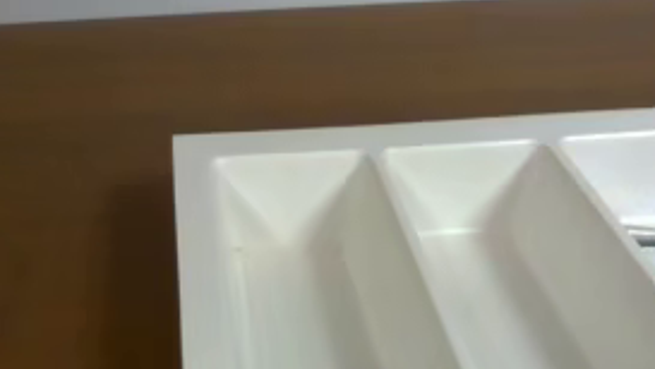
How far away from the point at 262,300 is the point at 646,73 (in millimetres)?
328

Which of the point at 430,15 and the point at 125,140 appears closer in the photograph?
the point at 125,140

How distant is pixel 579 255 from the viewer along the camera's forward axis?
353 mm

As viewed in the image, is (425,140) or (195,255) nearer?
(195,255)

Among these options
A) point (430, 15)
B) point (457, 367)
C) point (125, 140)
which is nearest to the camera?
point (457, 367)

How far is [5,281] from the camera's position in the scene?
34.8 centimetres

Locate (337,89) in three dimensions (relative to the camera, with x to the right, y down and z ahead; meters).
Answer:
(0.004, -0.062, 0.514)

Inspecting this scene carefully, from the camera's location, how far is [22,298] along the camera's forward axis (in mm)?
341

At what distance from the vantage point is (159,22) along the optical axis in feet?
1.930

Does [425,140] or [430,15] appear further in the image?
[430,15]

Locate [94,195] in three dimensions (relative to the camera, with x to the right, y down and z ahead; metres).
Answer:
(-0.126, 0.006, 0.406)

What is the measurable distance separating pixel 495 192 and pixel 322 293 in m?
0.098

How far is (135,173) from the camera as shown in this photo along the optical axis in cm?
42.5

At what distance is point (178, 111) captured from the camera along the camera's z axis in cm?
48.1

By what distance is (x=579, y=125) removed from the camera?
1.295 feet

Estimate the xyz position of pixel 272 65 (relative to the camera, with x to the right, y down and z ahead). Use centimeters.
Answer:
(-4.0, -8.2, 53.9)

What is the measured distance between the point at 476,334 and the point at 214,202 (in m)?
0.125

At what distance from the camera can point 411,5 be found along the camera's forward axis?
2.065 ft

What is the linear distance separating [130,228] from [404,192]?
13.6 cm

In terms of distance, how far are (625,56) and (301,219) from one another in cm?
30.3

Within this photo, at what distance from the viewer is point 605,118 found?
1.320 ft

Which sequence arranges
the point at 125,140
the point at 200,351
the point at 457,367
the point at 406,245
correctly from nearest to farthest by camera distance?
the point at 200,351, the point at 457,367, the point at 406,245, the point at 125,140

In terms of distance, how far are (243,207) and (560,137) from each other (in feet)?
0.498
